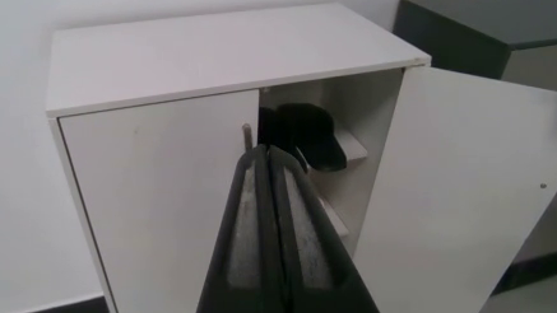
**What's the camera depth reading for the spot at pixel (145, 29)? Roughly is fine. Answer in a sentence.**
In camera coordinates, the spot at pixel (145, 29) has a depth of 60 cm.

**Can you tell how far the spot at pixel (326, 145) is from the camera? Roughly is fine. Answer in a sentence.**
Measured from the camera, the spot at pixel (326, 145) is 73 cm away.

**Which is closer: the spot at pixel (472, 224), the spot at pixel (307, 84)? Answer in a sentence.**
When the spot at pixel (472, 224) and the spot at pixel (307, 84) are compared by distance to the camera, the closer is the spot at pixel (472, 224).

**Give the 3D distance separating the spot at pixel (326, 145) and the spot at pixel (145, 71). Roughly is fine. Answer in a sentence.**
Measured in 3D, the distance from the spot at pixel (326, 145) to the spot at pixel (145, 71) is 35 cm.

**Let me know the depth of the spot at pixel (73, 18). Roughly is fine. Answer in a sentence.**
Along the camera's viewing axis, the spot at pixel (73, 18) is 61 cm out.

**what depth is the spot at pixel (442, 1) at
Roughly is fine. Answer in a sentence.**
The camera is separated from the spot at pixel (442, 1) by 79 cm.

